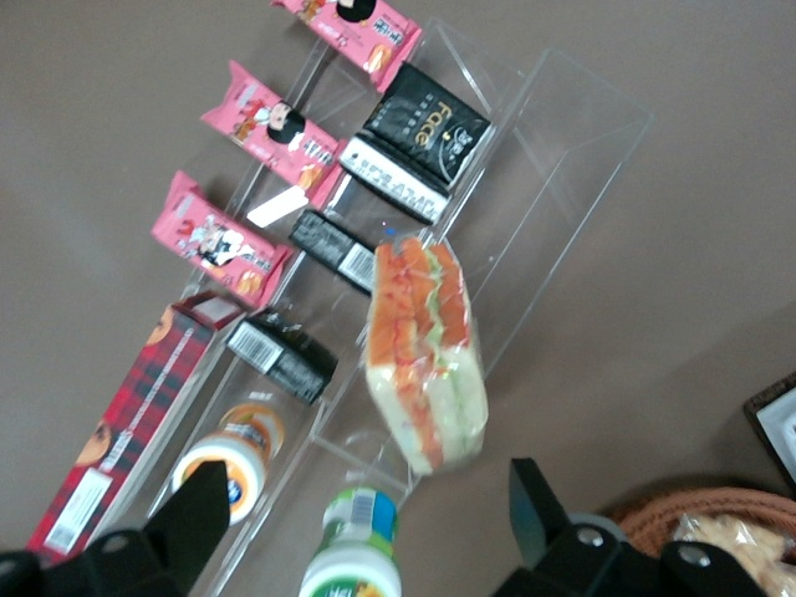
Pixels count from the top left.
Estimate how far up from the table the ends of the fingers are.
31.2 centimeters

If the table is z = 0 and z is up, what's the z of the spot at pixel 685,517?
4.8 centimeters

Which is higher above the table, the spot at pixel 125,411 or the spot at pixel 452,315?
the spot at pixel 452,315

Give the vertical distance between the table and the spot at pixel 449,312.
23.4 centimeters

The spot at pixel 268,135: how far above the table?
7.0 centimeters

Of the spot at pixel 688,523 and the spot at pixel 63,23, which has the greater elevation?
the spot at pixel 688,523

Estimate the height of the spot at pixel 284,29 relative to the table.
0.0 centimeters

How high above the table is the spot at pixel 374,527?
18.2 centimeters

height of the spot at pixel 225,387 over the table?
1.9 centimeters

